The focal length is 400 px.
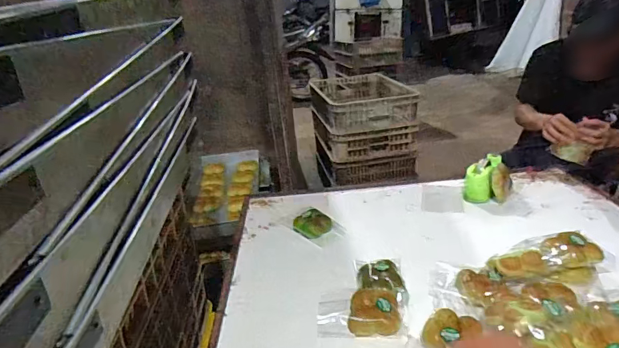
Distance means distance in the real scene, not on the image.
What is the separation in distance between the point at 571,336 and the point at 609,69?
36.64 inches

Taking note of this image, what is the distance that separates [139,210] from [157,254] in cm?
20.3

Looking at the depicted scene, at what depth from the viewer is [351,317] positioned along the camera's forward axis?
0.883 m

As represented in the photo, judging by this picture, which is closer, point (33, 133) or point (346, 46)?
point (33, 133)

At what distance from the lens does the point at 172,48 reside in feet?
2.756

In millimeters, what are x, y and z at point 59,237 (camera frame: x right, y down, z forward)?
(-199, 50, 323)

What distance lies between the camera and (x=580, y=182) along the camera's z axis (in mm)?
1351

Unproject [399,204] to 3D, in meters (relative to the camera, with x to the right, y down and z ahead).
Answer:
(0.306, 0.103, 1.358)

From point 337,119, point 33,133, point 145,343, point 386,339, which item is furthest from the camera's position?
point 337,119

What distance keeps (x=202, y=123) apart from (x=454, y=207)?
5.210 feet

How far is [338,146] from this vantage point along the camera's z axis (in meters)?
1.811

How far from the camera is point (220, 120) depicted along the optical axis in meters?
2.427

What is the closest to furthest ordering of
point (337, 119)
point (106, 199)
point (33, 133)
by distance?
point (33, 133) → point (106, 199) → point (337, 119)

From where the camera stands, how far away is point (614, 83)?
1277 mm

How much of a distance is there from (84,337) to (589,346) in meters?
0.822

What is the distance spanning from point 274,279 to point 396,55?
217.8 centimetres

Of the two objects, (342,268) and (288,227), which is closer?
(342,268)

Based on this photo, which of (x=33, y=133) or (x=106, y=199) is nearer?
(x=33, y=133)

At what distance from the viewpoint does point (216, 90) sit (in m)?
2.389

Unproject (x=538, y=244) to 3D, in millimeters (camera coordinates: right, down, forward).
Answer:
(562, 174, 976)

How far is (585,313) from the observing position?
2.660ft

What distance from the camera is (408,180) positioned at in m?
1.851

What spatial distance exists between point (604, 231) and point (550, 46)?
0.652m
